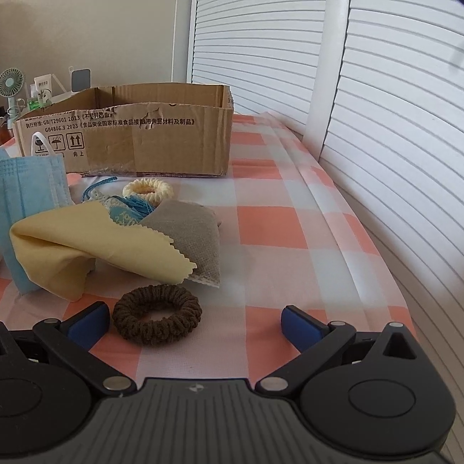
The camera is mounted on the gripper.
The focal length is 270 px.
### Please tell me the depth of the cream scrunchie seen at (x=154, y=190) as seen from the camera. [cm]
25.1 centimetres

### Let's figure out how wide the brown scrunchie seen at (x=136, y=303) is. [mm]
47 millimetres

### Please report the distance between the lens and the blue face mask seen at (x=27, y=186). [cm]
13.6 centimetres

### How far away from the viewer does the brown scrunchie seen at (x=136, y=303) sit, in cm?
14.3 centimetres

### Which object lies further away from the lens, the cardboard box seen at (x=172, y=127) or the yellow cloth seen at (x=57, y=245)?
The cardboard box

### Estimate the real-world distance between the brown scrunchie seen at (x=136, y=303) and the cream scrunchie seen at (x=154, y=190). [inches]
5.4 inches

